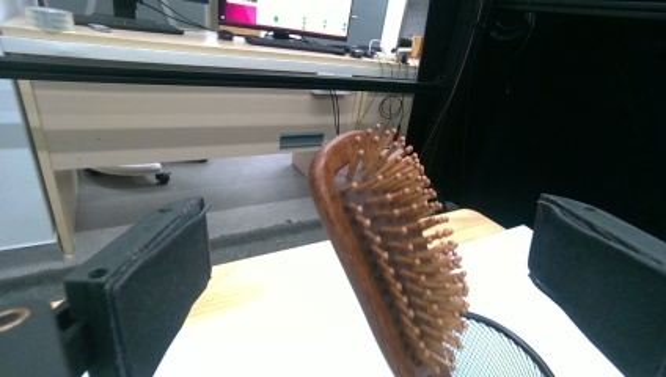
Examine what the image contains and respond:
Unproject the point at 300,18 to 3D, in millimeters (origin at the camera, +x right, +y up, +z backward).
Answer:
(-149, 775, -1542)

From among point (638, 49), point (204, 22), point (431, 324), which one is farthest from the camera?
point (204, 22)

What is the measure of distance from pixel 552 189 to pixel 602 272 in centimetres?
136.6

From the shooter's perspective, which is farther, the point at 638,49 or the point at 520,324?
the point at 638,49

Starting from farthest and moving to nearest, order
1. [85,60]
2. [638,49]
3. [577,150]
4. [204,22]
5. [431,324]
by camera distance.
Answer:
[204,22] > [577,150] > [638,49] > [85,60] > [431,324]

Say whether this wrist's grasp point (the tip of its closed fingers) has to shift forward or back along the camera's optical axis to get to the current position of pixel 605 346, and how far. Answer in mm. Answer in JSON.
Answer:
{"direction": "back", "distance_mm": 41}

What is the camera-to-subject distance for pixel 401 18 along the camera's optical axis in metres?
4.017

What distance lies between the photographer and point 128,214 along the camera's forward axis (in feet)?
4.726

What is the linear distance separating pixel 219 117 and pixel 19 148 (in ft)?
1.909

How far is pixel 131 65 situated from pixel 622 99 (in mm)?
1363

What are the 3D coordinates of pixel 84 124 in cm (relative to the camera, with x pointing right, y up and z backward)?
(-78.4, 20.0, -106.2)

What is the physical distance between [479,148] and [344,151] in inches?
57.29

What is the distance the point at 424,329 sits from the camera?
0.151 meters

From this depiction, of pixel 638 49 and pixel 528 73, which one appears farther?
pixel 528 73

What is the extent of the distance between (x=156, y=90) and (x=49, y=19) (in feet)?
0.992

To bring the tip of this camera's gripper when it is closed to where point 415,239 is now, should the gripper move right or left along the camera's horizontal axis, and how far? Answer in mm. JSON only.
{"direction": "right", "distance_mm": 26}

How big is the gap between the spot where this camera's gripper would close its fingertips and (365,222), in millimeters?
28

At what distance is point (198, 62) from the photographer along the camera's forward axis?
44.01 inches

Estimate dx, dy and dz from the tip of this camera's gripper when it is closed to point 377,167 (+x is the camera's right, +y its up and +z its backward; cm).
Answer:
(1.0, 1.7, -3.8)

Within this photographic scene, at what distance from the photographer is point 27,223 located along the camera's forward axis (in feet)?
3.537

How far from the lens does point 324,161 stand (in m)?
0.144

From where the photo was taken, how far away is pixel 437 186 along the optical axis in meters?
1.494

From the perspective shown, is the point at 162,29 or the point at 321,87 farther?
the point at 162,29

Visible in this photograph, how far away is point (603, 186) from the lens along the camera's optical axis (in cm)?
108.0

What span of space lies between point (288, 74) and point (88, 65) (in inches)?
18.88

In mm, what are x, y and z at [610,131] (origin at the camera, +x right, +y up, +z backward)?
(860, 179, -1050)

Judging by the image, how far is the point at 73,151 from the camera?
3.550ft
